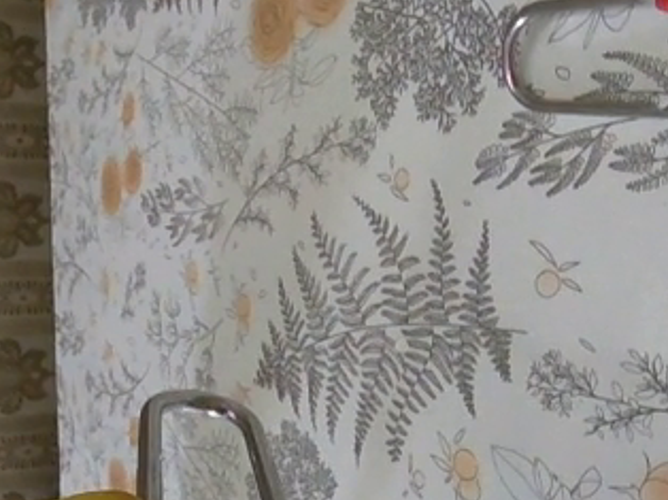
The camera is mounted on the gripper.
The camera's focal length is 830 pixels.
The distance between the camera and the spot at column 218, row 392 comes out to 0.416 m.
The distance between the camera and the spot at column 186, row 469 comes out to 0.448 m.
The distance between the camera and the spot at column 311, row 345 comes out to 0.347 m.
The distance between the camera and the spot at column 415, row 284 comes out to 0.294 m.
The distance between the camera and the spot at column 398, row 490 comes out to 0.300 m.
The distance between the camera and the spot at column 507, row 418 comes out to 0.259 m.
